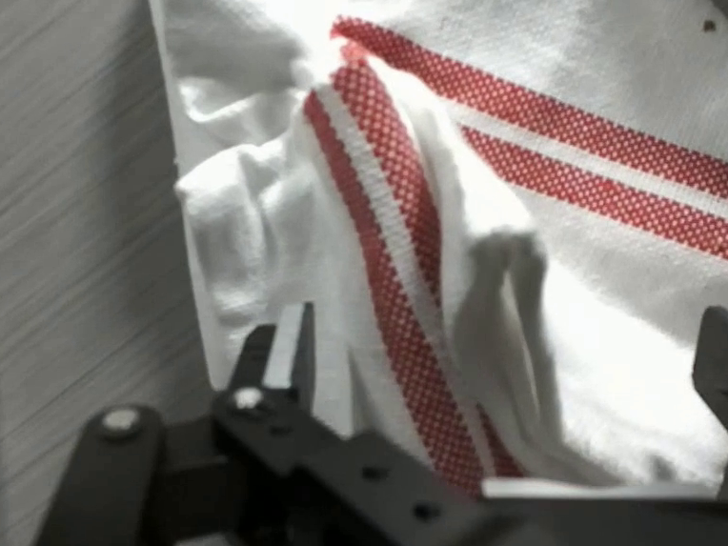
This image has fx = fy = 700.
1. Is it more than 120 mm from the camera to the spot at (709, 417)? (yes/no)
Yes
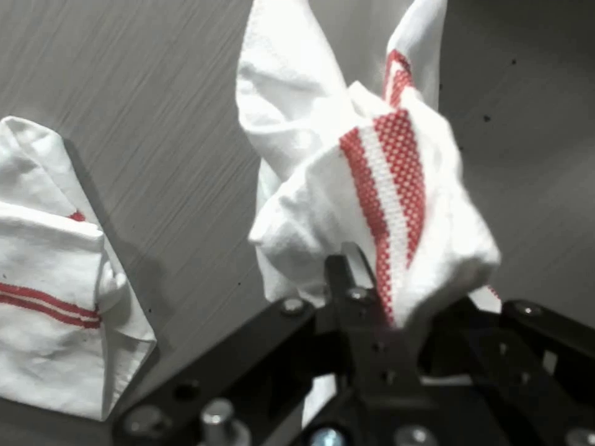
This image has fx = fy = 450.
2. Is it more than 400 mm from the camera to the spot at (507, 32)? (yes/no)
No
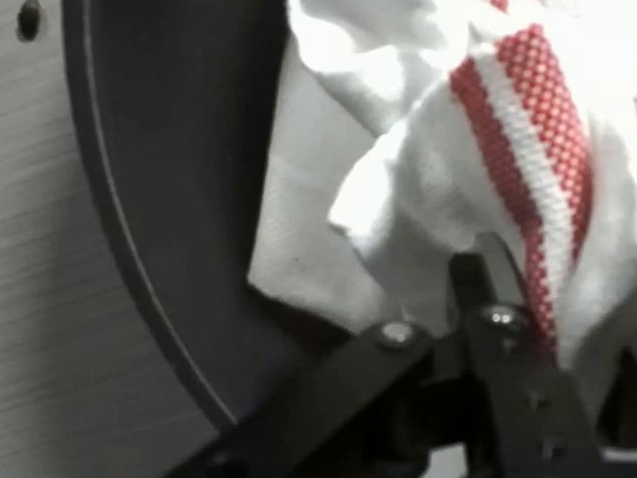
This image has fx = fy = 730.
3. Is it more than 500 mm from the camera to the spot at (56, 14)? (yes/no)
No
